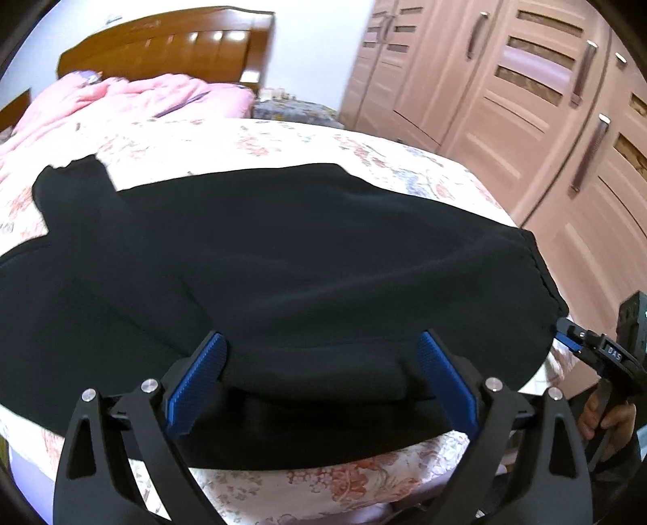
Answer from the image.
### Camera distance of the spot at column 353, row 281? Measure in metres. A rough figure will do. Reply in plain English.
In camera coordinates, the spot at column 353, row 281 has a depth of 0.19 m.

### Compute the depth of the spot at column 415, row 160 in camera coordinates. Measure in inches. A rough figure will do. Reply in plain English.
The camera is separated from the spot at column 415, row 160 by 19 in.

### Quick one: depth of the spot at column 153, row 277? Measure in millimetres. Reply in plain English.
From where the picture was taken, the spot at column 153, row 277 is about 158 mm away.

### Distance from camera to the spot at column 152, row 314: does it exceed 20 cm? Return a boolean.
false

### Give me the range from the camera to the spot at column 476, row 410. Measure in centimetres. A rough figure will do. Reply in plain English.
The camera sees the spot at column 476, row 410 at a depth of 6 cm.

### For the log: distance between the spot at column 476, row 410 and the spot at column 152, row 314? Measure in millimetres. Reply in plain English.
The real-world distance between the spot at column 476, row 410 and the spot at column 152, row 314 is approximately 189 mm.

